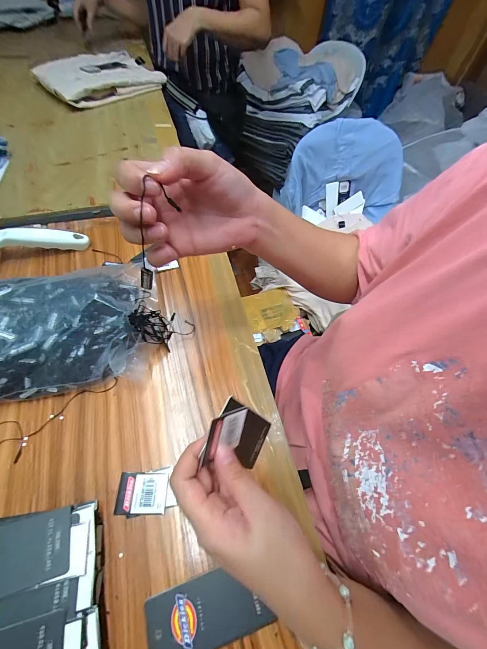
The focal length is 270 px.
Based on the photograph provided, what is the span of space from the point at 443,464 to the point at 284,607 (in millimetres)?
137

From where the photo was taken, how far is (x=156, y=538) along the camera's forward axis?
26.4 centimetres

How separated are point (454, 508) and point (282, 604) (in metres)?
0.122

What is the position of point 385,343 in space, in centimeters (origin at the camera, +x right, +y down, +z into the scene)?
(11.5, 1.5, 22.0)

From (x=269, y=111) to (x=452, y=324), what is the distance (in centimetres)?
149.9

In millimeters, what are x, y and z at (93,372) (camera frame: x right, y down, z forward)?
(-176, 57, 319)

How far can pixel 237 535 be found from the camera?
17.2 centimetres

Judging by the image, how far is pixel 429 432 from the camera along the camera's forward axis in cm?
18.7

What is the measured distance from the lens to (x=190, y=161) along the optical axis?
0.586 ft

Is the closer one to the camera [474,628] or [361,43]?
[474,628]

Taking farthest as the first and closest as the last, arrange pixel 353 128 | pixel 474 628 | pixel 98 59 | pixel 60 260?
pixel 353 128 → pixel 98 59 → pixel 60 260 → pixel 474 628

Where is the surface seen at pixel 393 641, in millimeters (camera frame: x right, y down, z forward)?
(104, 220, 187)

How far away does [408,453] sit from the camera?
20.3 centimetres

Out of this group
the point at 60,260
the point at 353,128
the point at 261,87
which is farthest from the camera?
the point at 261,87

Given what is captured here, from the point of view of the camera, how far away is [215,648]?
22.9 centimetres

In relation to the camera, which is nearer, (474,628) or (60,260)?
(474,628)

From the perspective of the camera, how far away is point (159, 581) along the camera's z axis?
24.7 centimetres

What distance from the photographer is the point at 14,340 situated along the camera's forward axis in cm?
30.5

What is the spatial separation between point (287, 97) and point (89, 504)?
1.601 m

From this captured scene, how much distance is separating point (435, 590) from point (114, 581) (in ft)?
0.849

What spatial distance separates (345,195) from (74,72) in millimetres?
872

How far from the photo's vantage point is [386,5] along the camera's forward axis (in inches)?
67.71
